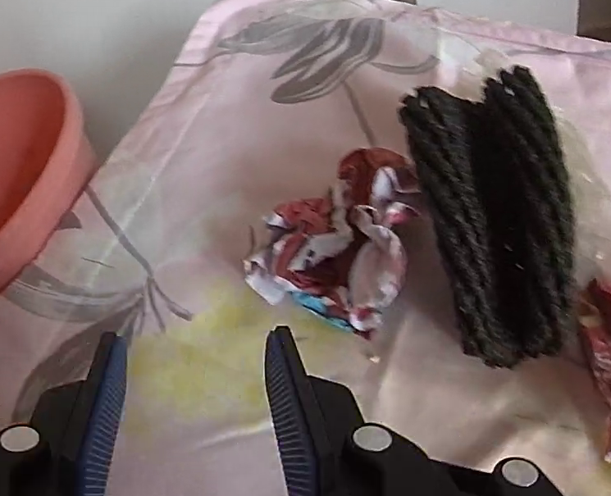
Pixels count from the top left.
[request] Less than 4 inches from the camera: is that where the point at (232, 162) is? Write 1 for yes and 0 for no.
[reply] 0
[request] Depth estimate for the point at (316, 183), please.
[reply] ~9.5 inches
[request] In terms of distance to the camera, which is greater: the point at (172, 219) or the point at (125, 143)?
[reply] The point at (125, 143)
[request] How far back from the lens is the point at (212, 356)?
[reply] ~7.8 inches
